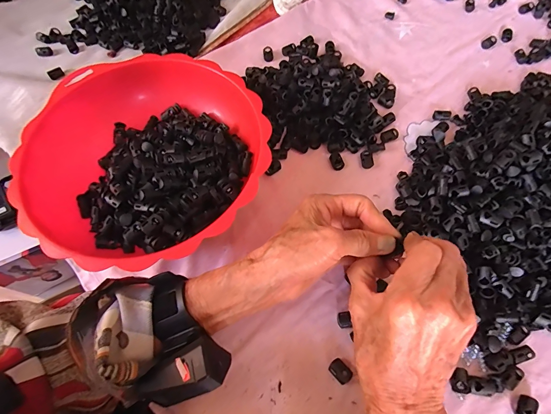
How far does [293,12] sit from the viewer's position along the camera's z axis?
19.61 inches

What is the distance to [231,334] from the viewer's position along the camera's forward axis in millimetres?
300

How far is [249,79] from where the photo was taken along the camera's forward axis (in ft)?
1.393

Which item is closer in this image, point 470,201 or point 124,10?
point 470,201

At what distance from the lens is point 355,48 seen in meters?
0.468

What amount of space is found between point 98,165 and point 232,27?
0.289 metres

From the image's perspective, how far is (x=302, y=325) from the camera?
0.990ft

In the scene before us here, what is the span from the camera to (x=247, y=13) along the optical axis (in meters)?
0.500

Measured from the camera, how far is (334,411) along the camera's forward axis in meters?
0.269

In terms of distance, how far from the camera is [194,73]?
369 mm

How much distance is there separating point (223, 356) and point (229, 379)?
5.7cm

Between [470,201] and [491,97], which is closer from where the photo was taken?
[470,201]

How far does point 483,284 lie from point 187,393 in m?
0.270

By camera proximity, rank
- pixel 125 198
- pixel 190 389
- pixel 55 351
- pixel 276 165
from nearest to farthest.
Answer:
pixel 190 389 → pixel 55 351 → pixel 125 198 → pixel 276 165

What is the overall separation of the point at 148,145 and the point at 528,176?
1.272 ft

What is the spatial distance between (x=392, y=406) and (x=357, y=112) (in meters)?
0.306

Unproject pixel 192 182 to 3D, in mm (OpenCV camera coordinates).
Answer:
(-83, -24, 318)

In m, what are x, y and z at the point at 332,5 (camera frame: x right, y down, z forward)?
(0.091, -0.322, 0.511)

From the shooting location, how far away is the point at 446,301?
7.67 inches

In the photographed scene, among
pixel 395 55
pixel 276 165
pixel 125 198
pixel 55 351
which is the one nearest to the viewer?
pixel 55 351

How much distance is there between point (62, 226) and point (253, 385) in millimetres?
235

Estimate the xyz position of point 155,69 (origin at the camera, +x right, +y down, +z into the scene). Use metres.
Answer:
(-0.139, -0.158, 0.369)

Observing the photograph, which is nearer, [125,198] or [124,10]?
[125,198]
